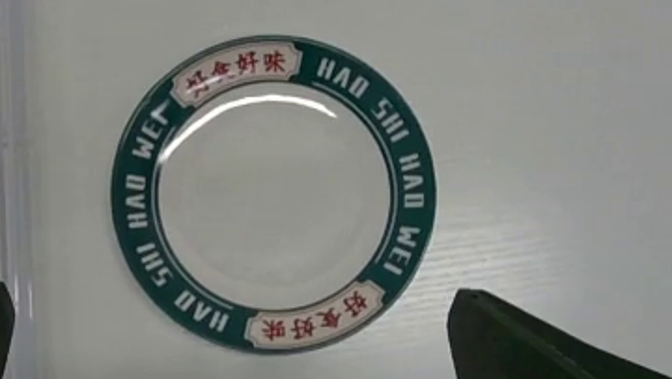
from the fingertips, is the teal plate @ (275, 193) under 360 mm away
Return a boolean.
True

